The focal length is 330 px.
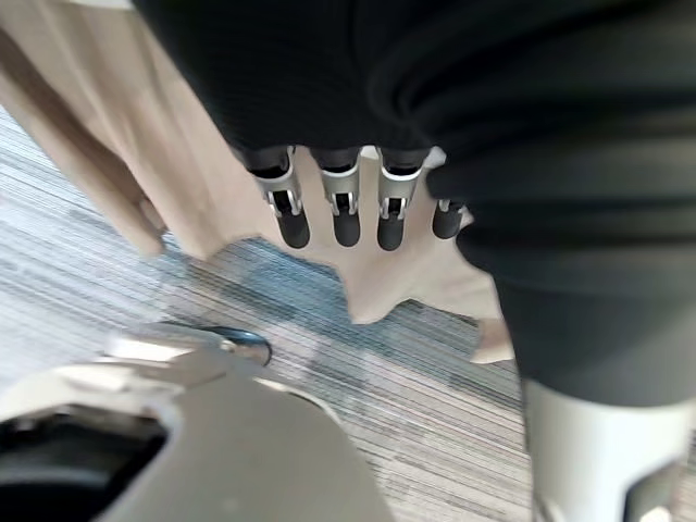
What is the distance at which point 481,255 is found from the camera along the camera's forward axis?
65mm

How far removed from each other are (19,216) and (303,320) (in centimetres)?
46.8

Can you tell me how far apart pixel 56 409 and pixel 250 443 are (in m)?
0.093

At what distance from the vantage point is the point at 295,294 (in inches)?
22.03

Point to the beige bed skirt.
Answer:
(218,207)

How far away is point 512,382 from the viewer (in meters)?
0.617

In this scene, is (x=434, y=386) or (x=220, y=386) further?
(x=434, y=386)

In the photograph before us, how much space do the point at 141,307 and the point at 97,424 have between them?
434mm

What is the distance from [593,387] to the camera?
59 mm

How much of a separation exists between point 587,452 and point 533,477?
0.063 feet

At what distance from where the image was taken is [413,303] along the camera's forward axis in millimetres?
597

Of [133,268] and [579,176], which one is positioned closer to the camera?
[579,176]

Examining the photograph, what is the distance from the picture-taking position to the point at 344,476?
0.153 meters

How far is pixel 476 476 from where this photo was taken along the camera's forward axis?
58.9cm

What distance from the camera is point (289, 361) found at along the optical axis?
550 mm

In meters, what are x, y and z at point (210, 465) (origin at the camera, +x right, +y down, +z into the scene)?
(-0.051, 0.068, 0.115)

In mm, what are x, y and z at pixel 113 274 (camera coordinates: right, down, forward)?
(-381, 5, 517)

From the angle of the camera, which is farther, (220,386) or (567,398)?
(220,386)
